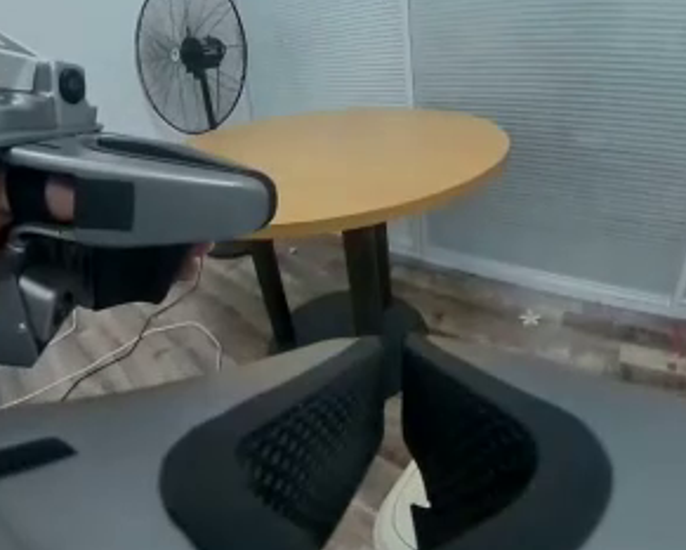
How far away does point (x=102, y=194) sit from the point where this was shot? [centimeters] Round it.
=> roughly 12 centimeters
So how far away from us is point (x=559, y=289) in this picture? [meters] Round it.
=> roughly 1.32 meters
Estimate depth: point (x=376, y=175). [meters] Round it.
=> roughly 0.64 meters
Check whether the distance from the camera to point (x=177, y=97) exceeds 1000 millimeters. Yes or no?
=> yes
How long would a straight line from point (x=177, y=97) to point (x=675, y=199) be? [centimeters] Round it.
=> roughly 215 centimeters
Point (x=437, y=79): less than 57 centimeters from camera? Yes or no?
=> no
